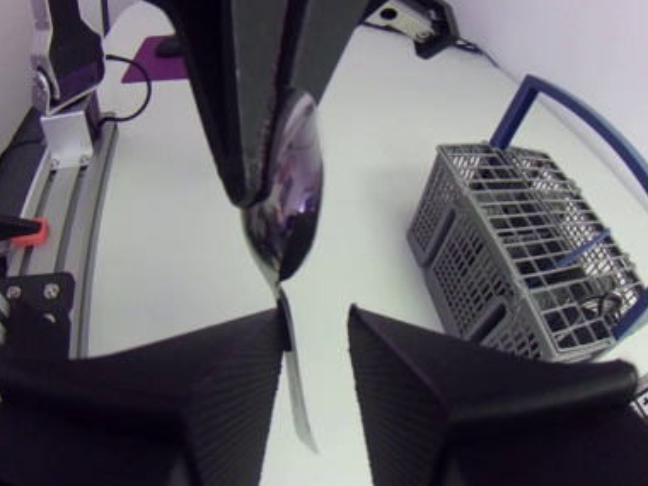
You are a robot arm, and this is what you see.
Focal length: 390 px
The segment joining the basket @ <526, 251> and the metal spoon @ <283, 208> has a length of 0.237 metres.
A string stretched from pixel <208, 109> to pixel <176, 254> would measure 0.303 metres.
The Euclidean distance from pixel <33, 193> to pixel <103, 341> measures 0.193 metres.
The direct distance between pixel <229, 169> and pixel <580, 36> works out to 0.899 metres.
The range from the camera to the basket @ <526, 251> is 0.260 metres.
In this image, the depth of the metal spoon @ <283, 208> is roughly 0.084 metres.
